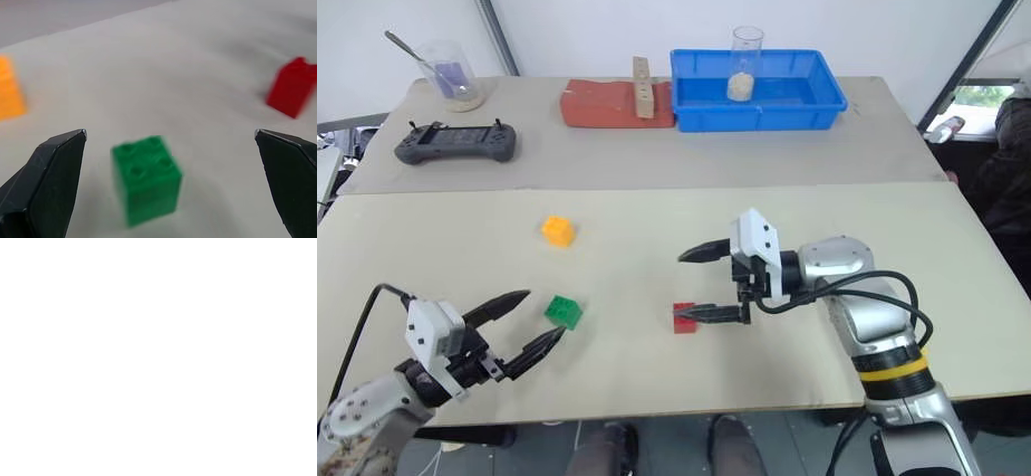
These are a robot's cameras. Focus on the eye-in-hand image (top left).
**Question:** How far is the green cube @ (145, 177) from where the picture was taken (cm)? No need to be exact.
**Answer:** 12 centimeters

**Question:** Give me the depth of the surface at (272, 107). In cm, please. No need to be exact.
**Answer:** 23 centimeters

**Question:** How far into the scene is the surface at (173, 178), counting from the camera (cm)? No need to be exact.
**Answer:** 13 centimeters

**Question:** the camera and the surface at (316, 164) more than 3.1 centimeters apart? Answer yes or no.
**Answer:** Yes

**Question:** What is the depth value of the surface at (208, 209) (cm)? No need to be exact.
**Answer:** 15 centimeters

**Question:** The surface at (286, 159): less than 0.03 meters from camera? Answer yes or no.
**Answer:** No

